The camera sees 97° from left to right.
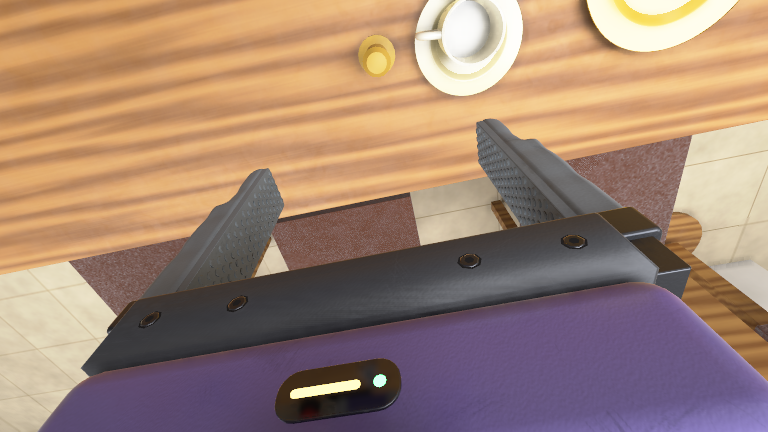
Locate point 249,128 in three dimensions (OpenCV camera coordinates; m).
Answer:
(-0.242, -0.158, 0.610)

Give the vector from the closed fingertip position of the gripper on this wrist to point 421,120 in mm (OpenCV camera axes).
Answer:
(72, -144, 425)

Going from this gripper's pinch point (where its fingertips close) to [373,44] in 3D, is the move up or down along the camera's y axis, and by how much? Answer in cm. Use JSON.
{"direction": "up", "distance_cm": 24.1}

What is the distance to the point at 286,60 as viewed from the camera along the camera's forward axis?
1.818ft

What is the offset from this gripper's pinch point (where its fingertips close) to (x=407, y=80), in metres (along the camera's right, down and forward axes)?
(0.045, -0.202, 0.389)

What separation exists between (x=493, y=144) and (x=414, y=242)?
97.7cm

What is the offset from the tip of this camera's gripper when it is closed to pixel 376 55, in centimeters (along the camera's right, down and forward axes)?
(-0.5, -19.1, 27.7)

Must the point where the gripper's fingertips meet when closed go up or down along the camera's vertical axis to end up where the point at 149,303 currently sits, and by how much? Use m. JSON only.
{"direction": "down", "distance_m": 0.048}

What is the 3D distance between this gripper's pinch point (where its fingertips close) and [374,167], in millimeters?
475

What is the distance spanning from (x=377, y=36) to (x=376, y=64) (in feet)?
0.326

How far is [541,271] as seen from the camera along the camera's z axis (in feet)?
0.205

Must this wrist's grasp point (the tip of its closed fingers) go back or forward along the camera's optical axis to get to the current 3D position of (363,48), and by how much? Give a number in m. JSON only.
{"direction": "forward", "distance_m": 0.354}

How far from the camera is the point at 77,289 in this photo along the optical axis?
1.825m

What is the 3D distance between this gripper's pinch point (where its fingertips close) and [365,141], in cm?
45.7

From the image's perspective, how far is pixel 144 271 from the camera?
1158mm

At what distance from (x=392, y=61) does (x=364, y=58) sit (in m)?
0.096

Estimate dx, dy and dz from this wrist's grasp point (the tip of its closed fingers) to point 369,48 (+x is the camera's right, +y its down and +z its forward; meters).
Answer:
(-0.017, -0.226, 0.328)

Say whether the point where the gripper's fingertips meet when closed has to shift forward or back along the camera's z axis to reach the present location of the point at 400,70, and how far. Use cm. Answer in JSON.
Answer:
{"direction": "forward", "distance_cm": 38.1}

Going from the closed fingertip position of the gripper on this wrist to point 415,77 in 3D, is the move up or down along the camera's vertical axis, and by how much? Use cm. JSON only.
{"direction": "up", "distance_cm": 20.6}

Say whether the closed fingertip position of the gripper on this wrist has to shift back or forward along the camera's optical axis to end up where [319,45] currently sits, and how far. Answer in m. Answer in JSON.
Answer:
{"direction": "forward", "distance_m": 0.360}
